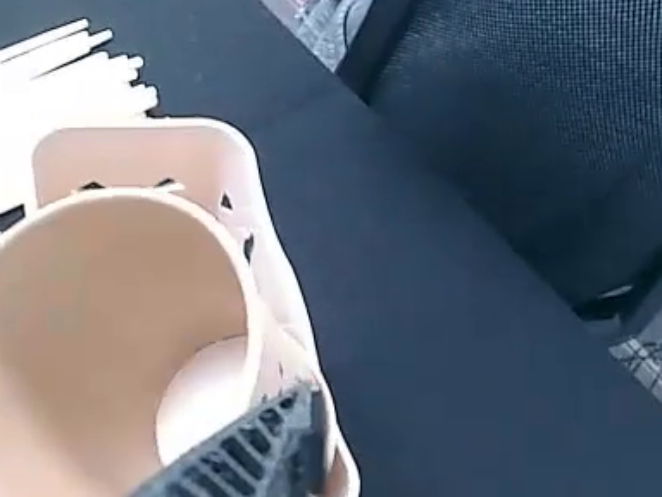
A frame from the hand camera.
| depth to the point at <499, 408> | 430mm |
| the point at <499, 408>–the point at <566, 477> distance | 51mm |
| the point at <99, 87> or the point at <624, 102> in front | the point at <99, 87> |
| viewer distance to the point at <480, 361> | 442mm |
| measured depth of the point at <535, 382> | 446mm |
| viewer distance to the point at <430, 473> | 398mm |
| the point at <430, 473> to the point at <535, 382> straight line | 91mm |
